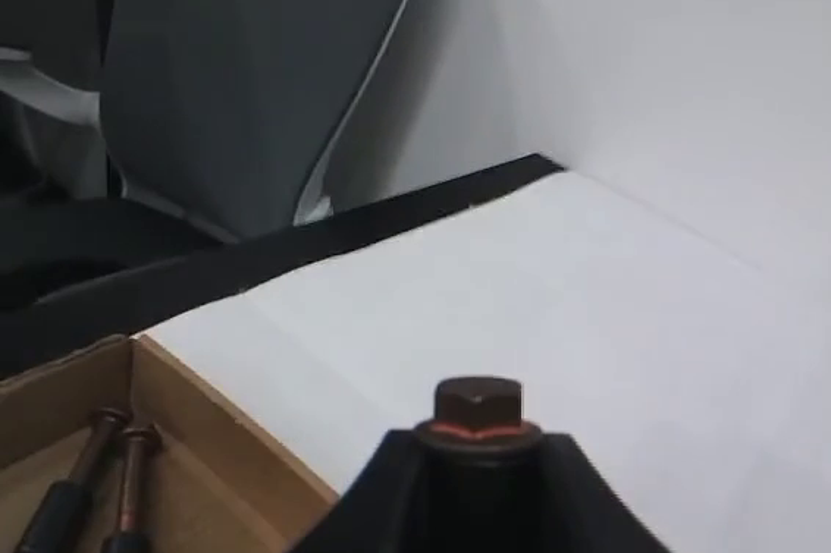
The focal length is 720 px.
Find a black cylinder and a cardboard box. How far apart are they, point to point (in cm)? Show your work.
Black cylinder: pixel (44, 549), depth ≈ 28.3 cm
Cardboard box: pixel (229, 495), depth ≈ 33.5 cm
Gap across the image ≈ 5.5 cm
Depth gap = 33.5 − 28.3 = 5.2 cm
Total distance = √(gap across the image² + depth gap²) = √(5.5² + 5.2²) = 7.6 cm
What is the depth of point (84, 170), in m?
1.421
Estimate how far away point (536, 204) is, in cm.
64.4
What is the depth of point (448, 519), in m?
0.103
